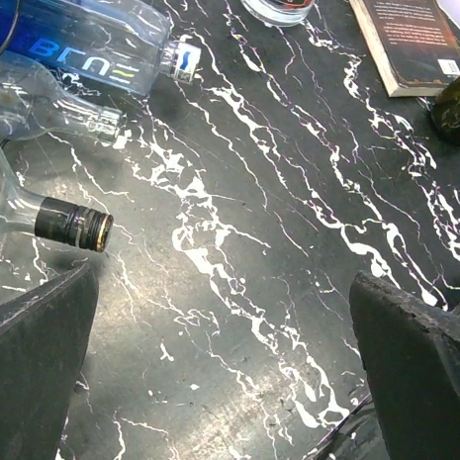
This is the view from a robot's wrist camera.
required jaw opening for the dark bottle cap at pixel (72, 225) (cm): 2.7
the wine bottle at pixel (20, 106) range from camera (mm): 328
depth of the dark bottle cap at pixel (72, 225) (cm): 29.1
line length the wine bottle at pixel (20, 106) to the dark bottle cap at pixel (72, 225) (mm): 113
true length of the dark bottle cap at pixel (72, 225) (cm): 4.8
